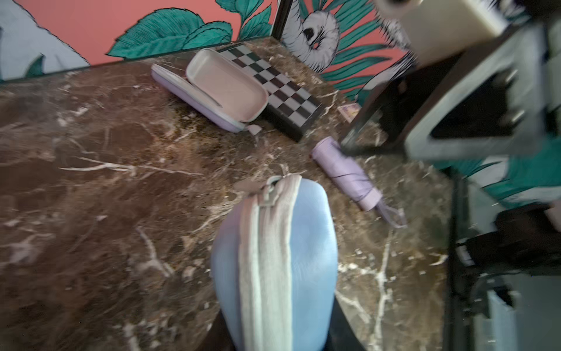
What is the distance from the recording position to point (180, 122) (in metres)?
0.356

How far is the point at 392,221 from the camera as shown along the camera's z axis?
0.400 metres

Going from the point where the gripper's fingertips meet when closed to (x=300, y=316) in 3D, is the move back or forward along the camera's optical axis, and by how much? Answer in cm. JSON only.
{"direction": "back", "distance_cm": 3.8}

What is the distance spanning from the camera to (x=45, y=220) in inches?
8.66

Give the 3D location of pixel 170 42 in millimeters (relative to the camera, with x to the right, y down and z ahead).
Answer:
(-257, -291, 481)

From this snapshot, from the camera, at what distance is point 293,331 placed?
0.182ft

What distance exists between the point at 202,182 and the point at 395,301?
1.145 feet

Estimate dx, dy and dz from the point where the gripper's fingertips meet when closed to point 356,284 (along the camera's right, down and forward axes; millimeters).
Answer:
(125, 114, 207)

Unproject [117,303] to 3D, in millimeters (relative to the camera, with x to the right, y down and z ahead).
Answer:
(-163, 129, 203)

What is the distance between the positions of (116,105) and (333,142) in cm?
40.1

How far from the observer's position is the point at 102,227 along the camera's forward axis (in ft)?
0.768

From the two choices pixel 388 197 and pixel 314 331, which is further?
pixel 388 197

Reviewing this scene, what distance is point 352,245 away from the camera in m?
0.338

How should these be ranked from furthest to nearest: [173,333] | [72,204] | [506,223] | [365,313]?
[506,223] → [365,313] → [72,204] → [173,333]

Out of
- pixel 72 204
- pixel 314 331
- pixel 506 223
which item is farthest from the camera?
pixel 506 223

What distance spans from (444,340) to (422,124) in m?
0.375

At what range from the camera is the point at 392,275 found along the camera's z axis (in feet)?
1.088

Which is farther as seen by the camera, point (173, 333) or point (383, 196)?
point (383, 196)

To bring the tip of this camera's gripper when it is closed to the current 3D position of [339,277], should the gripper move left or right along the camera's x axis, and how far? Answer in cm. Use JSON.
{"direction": "right", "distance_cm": 9.8}

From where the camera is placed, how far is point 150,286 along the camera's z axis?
0.720 ft

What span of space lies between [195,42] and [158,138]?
0.342 meters

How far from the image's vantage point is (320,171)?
16.15 inches

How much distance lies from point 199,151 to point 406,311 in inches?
16.15

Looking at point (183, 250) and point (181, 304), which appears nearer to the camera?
point (181, 304)

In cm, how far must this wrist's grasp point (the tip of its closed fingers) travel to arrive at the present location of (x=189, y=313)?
18.4

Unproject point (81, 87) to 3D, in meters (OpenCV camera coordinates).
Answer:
(-0.324, -0.130, 0.328)

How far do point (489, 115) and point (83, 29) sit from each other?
562 millimetres
